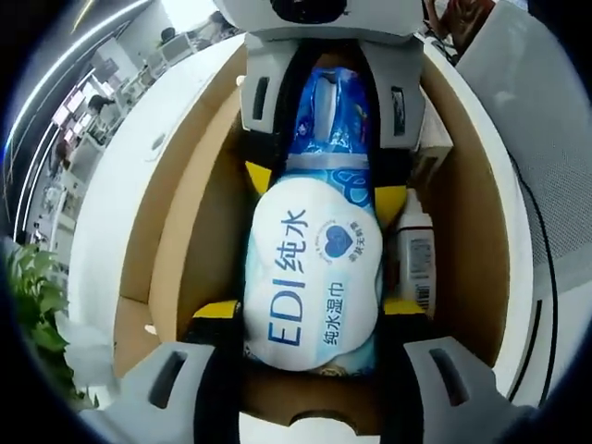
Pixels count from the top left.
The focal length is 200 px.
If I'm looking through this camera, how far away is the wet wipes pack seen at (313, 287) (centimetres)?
about 9.5 cm
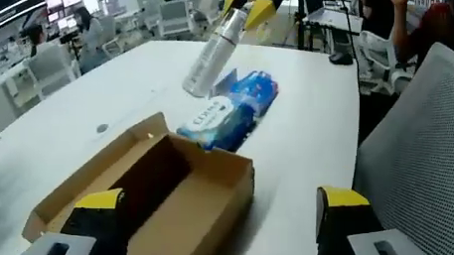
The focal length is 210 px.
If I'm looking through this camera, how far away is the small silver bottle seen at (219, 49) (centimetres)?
about 24.6 cm
